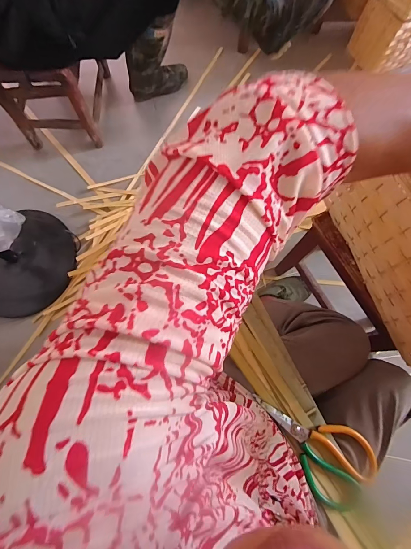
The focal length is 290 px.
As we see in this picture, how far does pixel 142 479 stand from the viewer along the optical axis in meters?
0.114

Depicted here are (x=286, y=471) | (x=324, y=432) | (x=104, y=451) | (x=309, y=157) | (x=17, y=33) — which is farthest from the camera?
(x=17, y=33)

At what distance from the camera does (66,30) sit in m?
0.722

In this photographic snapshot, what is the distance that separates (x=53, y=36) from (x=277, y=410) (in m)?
0.984

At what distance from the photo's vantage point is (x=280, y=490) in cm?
34.1

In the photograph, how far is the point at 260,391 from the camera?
45.6cm

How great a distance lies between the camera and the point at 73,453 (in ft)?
0.346

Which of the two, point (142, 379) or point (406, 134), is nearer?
point (142, 379)

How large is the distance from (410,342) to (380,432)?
0.530 feet

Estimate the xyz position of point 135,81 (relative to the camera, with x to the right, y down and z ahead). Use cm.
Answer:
(-25.8, -71.0, 107.4)

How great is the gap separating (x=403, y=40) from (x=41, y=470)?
5.065ft

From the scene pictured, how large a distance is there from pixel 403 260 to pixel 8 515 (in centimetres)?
52.0

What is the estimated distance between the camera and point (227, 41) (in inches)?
48.84

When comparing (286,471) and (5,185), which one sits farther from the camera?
(5,185)

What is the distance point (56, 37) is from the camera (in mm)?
733

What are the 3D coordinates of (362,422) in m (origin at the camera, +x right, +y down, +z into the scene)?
(0.238, 0.223, 0.441)

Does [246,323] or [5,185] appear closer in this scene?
[246,323]

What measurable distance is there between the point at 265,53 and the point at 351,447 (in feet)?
3.485

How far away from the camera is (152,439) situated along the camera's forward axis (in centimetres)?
12.1

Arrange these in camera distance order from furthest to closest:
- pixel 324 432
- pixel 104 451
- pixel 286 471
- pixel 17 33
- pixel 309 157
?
pixel 17 33, pixel 324 432, pixel 286 471, pixel 309 157, pixel 104 451

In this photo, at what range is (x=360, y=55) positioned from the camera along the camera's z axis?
119.1 centimetres

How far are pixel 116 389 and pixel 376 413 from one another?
46.8 centimetres

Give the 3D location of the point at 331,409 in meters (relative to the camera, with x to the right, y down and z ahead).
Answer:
(0.199, 0.213, 0.462)
